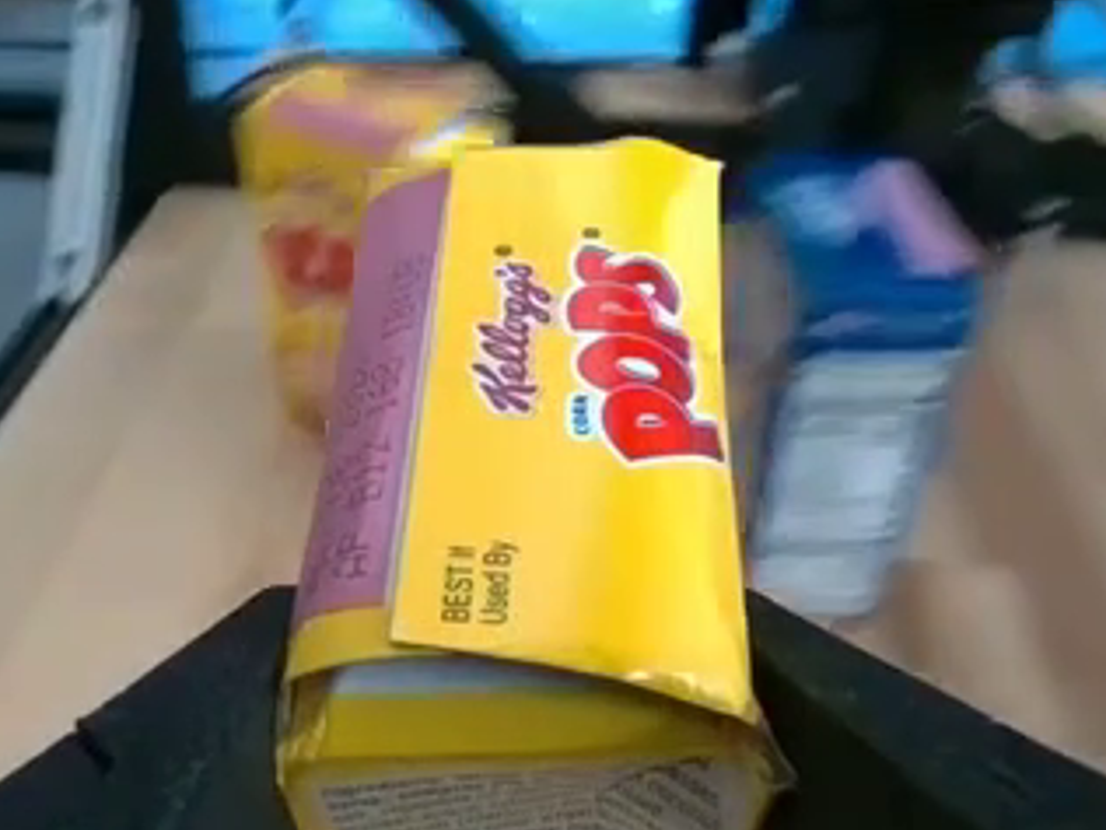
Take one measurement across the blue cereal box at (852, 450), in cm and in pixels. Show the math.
Physical size ≈ 13.3 cm
Edge pixels: (852, 159), (852, 614)
Size in the image = 614 - 159 = 455 px
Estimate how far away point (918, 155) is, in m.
0.51
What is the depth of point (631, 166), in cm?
11.8
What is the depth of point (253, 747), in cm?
8.1
